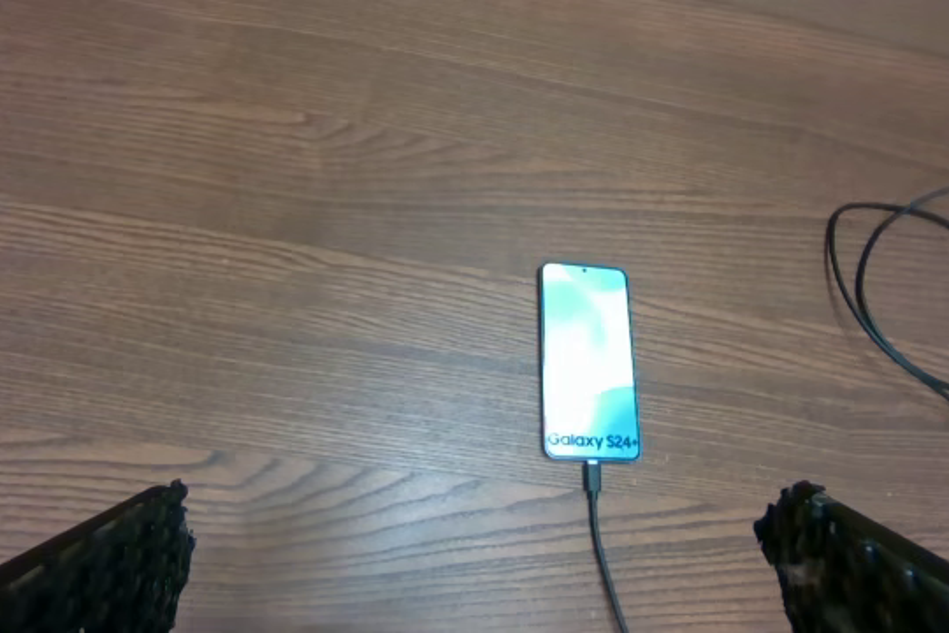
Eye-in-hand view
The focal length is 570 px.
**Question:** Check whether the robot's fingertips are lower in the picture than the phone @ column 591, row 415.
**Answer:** yes

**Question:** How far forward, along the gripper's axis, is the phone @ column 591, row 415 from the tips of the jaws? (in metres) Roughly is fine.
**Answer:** 0.29

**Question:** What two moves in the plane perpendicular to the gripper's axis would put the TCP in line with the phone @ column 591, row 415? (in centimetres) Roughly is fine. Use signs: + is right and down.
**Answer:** 10, 19

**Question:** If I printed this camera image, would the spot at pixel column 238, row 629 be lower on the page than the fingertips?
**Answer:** yes

